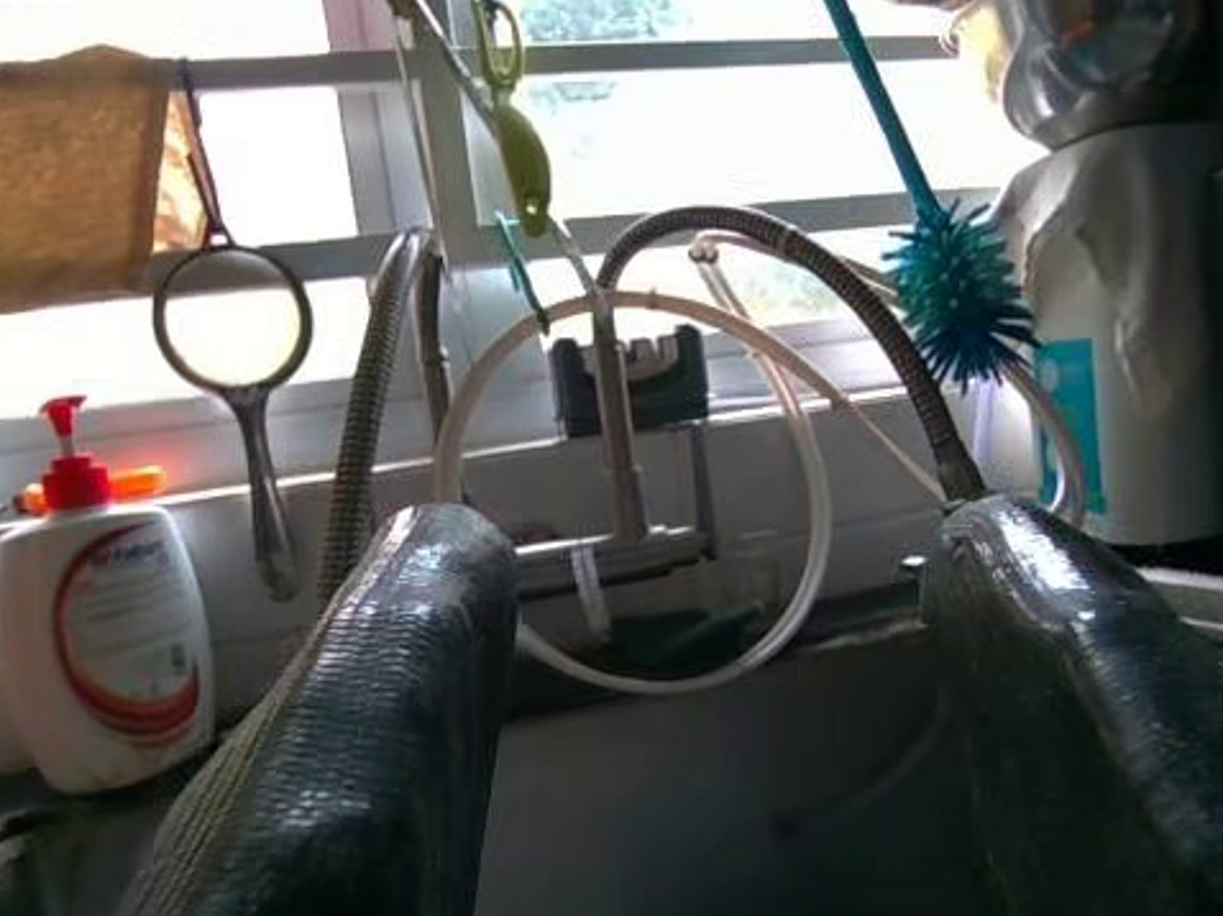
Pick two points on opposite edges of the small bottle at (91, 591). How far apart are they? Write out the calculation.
Real size: about 18.1 cm
Opposite edges: (51, 402), (132, 780)
Size in pixels = sqrt((132 - 51)^2 + (780 - 402)^2) = 387 px
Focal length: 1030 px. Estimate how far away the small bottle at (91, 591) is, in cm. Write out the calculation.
Distance = focal length * real size / size in pixels = 1030 * 18.1 / 387 = 48.2 cm
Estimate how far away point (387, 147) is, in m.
0.63
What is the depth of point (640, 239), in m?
0.54
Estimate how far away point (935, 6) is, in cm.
55.6
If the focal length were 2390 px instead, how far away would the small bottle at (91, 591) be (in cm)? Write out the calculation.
Distance = focal length * real size / size in pixels = 2390 * 18.1 / 387 = 111.8 cm
